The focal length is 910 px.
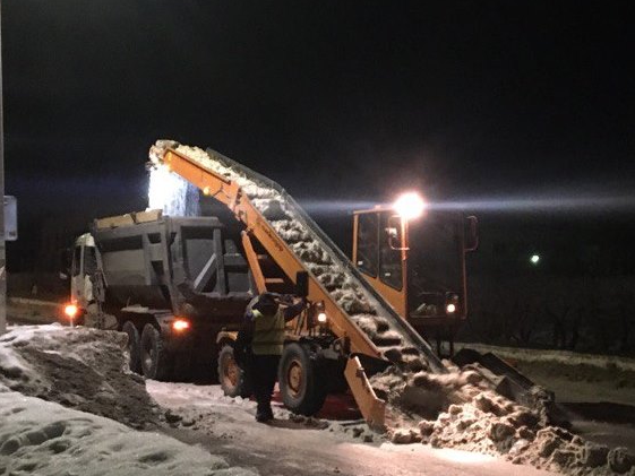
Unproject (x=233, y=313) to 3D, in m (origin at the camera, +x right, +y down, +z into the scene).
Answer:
(-1.39, 1.26, 15.07)

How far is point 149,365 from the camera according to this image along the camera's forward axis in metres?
15.9

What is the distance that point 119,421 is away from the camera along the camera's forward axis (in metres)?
10.8

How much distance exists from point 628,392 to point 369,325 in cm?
703

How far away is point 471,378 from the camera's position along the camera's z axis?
422 inches

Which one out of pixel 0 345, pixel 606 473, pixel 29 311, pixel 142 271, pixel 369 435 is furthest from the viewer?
pixel 29 311

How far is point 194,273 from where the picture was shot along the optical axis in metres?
14.9

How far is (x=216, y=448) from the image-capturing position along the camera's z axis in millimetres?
9817

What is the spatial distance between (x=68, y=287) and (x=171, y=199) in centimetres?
456

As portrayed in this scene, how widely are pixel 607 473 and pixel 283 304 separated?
17.4 ft

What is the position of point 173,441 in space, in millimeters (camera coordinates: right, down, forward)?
(-1275, 1809, 8058)

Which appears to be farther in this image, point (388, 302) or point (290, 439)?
point (388, 302)

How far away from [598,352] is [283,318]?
1282cm

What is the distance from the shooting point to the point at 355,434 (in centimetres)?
1060

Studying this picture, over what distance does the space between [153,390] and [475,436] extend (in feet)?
21.5

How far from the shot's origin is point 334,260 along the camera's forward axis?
43.0 ft

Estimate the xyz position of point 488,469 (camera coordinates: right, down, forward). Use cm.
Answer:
(165, 224, 866)

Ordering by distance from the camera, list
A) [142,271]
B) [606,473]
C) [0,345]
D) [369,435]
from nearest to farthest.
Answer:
[606,473] → [369,435] → [0,345] → [142,271]

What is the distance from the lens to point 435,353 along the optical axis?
39.2ft

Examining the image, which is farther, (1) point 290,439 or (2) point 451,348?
(2) point 451,348

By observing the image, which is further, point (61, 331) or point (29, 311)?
point (29, 311)

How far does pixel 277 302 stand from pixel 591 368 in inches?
347

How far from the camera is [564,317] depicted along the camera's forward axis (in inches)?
978
